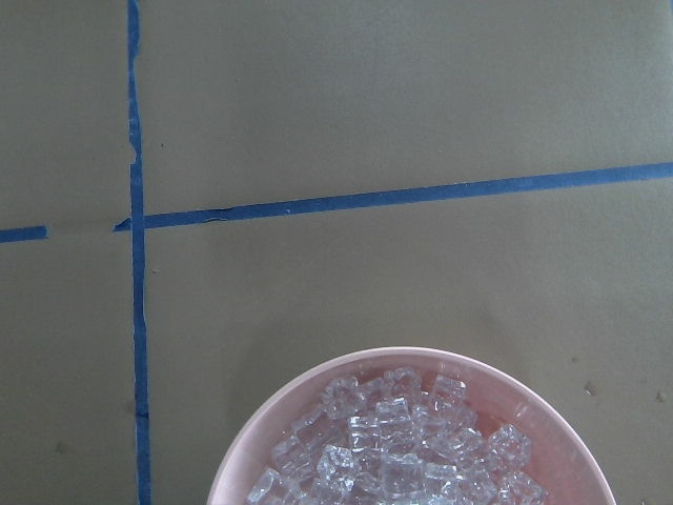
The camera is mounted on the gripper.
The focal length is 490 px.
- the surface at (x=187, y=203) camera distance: 36.3 cm
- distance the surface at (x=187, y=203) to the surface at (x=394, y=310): 17.2 cm
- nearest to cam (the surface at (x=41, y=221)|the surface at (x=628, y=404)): the surface at (x=628, y=404)
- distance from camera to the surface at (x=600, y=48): 34.8 cm
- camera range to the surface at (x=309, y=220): 35.4 cm
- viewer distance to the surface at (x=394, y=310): 34.1 cm
